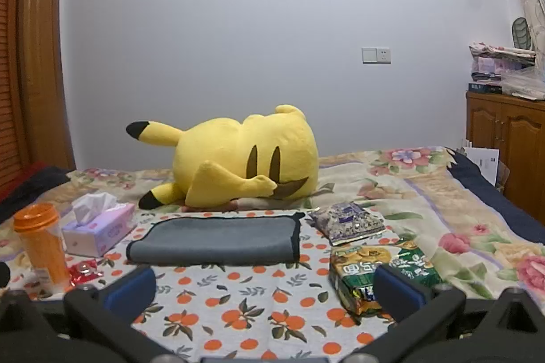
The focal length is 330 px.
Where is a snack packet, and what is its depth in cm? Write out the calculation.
Pixel: (344, 222)
Edges: (318, 229), (375, 214)
Size in pixels = √((375 - 318)² + (229 - 214)²) = 59 px
Real size ≈ 12.0 cm
Depth = focal length × real size / size in pixels = 330 × 12.0 / 59 = 67.1 cm
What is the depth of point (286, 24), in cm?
173.3
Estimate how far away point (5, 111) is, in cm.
85.7
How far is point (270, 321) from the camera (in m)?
0.395
